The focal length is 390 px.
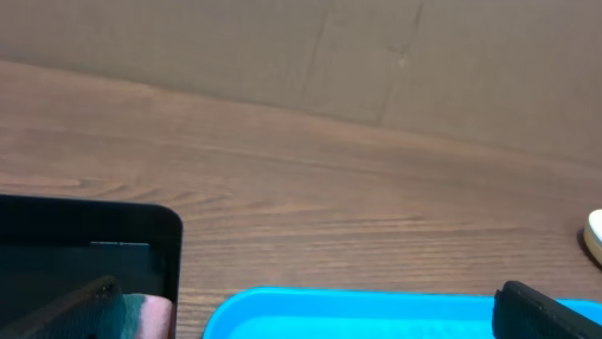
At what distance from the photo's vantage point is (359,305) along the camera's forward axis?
1.008ft

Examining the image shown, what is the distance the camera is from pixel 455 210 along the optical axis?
496 mm

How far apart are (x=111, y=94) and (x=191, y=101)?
0.105m

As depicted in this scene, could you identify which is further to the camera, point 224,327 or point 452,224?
point 452,224

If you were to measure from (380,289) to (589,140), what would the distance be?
70.6 centimetres

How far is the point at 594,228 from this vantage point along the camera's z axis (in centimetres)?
48.7

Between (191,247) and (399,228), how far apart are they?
22.8 centimetres

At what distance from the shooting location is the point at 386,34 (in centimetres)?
60.2

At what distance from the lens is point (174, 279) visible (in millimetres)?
277

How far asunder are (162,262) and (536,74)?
2.289ft

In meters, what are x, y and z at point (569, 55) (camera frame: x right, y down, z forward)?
(0.481, -0.205, 0.668)

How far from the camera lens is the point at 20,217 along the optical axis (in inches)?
10.79

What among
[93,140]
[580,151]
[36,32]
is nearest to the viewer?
[93,140]

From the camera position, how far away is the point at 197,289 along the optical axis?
0.964ft

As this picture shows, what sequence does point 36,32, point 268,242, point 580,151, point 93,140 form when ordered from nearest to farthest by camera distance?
point 268,242
point 93,140
point 36,32
point 580,151

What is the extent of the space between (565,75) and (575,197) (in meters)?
0.229

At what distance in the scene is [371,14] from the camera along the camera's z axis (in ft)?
1.909

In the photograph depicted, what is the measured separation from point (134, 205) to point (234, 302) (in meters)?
0.103

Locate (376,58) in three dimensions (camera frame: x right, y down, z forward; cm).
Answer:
(12.2, -18.0, 61.9)

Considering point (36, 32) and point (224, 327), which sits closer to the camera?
point (224, 327)

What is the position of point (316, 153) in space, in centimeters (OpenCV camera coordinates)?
(2.2, -2.2, 53.0)

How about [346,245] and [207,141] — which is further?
[207,141]

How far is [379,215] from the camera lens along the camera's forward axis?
1.447ft
